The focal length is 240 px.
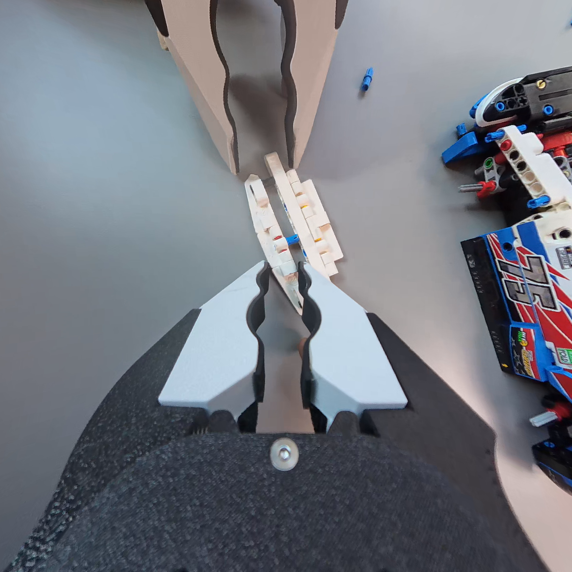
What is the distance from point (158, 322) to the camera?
0.146 meters

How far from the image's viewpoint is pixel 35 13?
146mm

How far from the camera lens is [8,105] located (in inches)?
5.59

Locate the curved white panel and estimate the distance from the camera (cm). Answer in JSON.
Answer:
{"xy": [269, 225], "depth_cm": 15.3}

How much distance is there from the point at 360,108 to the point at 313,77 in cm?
6.7

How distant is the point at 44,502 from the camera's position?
13.3 centimetres

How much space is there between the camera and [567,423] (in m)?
0.166

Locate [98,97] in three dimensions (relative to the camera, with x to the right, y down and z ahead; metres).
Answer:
(-0.116, -0.116, 0.149)

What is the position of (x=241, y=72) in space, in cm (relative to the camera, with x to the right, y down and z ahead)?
(-3.0, -14.2, 16.0)

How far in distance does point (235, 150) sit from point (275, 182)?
1.20 inches

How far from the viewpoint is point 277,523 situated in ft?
0.134

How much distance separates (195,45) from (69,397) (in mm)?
192

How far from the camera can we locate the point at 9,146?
0.463ft

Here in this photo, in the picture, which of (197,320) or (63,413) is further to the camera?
(63,413)

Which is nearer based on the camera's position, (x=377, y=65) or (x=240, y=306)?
(x=240, y=306)

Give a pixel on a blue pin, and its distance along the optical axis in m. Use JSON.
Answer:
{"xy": [291, 239], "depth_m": 0.154}

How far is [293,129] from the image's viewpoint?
132 mm

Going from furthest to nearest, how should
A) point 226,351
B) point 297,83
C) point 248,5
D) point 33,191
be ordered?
point 248,5 > point 33,191 > point 297,83 > point 226,351

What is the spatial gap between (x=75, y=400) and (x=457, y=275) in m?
0.256
